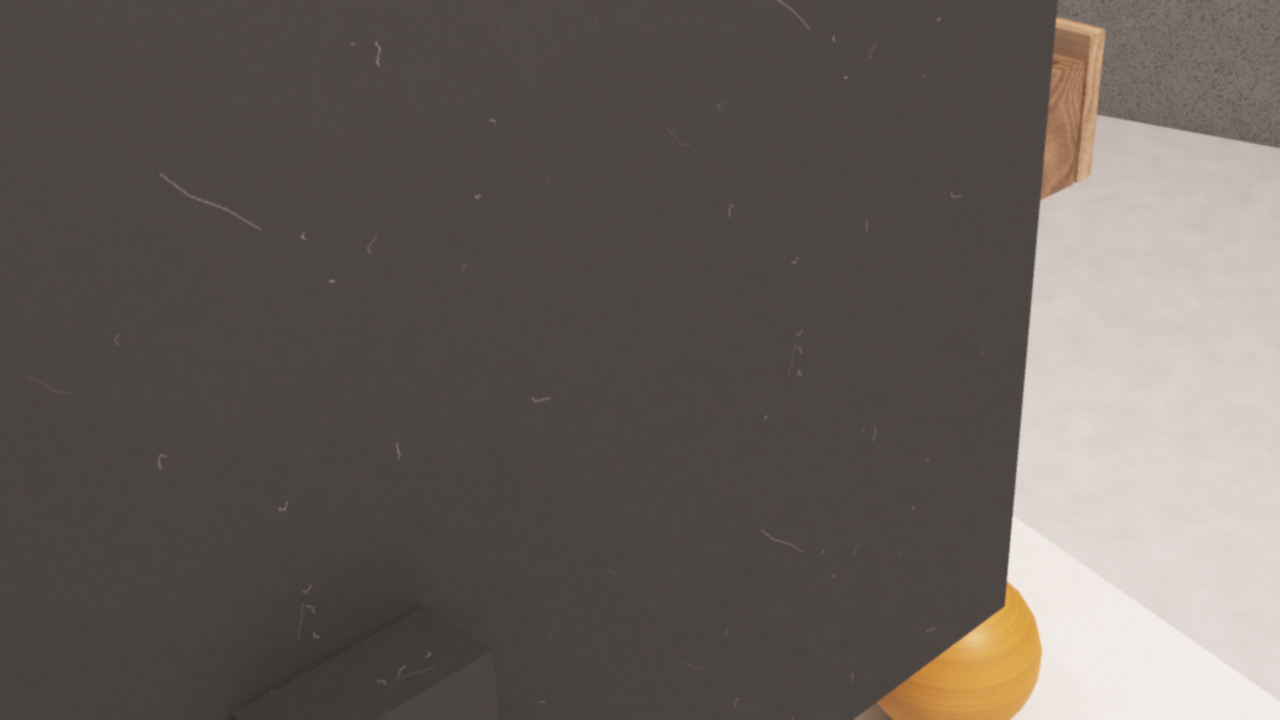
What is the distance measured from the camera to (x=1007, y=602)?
0.74 metres

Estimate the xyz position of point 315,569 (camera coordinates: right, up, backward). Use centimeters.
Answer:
(-7.4, -4.8, -37.8)

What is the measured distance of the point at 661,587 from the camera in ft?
1.55

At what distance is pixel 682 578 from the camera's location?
0.48m

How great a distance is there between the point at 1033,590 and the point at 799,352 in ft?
1.39

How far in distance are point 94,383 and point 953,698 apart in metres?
0.49

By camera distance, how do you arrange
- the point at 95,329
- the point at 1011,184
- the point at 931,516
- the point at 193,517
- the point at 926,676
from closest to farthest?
the point at 95,329, the point at 193,517, the point at 1011,184, the point at 931,516, the point at 926,676

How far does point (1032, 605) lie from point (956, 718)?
137 millimetres

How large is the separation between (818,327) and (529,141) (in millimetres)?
134

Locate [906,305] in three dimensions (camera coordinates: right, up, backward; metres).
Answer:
(0.082, 0.017, -0.511)

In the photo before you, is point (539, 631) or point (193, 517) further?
point (539, 631)

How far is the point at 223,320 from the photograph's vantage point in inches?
13.32

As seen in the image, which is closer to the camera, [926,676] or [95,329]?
[95,329]

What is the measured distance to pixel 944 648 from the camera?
0.60 metres

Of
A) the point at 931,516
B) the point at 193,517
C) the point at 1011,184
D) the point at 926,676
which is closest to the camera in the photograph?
the point at 193,517

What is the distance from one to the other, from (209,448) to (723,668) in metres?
0.21

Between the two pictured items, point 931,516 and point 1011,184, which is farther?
point 931,516

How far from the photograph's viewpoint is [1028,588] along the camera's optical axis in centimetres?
85.8

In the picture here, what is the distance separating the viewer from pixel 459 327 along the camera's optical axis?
38.4 centimetres

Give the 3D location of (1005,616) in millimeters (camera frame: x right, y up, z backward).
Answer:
(160, -112, -729)

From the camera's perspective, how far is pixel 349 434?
37.2 centimetres

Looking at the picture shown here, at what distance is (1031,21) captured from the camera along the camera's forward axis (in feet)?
1.66

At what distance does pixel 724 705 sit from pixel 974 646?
9.34 inches
